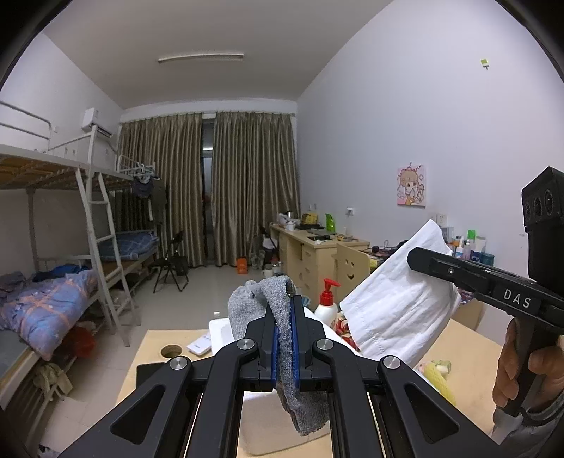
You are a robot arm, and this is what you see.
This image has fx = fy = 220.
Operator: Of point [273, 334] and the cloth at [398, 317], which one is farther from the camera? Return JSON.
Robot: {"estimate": "cloth at [398, 317]"}
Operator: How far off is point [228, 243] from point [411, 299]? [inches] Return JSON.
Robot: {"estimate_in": 134.1}
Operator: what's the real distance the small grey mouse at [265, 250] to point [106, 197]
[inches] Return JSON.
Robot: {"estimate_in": null}
